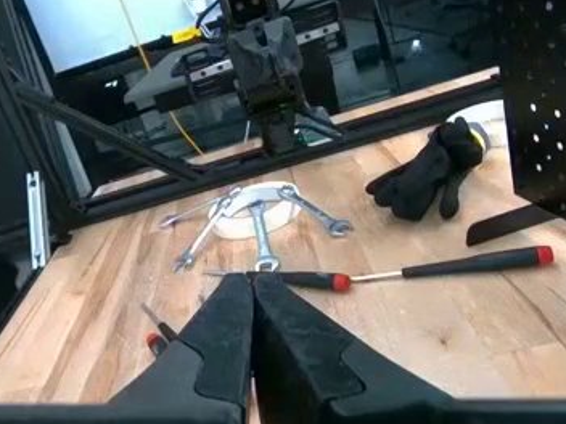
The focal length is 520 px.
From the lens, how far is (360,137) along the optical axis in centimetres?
77.6

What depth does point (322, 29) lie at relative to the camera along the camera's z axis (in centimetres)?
59.1

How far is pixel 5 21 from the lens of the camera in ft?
8.14

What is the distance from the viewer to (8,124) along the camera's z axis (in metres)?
0.70

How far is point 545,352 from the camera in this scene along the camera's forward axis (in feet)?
1.17

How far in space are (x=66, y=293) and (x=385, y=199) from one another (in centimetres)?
37.9

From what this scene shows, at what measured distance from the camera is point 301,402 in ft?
0.23

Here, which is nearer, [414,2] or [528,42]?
[528,42]

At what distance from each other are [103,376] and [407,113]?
58.6cm

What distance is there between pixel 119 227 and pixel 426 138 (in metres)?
0.45

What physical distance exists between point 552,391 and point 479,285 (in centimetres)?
11.1

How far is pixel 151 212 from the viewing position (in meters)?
0.76

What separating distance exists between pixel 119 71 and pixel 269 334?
3.27m

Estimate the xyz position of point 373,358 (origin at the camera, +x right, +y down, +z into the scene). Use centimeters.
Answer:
(1.2, 1.9, 7.2)

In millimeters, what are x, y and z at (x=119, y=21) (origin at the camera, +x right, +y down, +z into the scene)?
(-937, -1096, 2865)

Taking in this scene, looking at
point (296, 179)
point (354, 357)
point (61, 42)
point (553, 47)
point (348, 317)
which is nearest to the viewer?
point (354, 357)

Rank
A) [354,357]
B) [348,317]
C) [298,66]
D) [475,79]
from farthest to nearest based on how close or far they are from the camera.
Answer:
[475,79] → [298,66] → [348,317] → [354,357]

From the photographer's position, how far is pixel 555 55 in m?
0.38

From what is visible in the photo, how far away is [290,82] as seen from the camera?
2.353 ft

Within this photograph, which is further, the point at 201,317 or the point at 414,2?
the point at 414,2

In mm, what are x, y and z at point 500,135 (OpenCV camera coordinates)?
(253, -91, 655)

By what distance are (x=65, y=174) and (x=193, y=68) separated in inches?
13.17
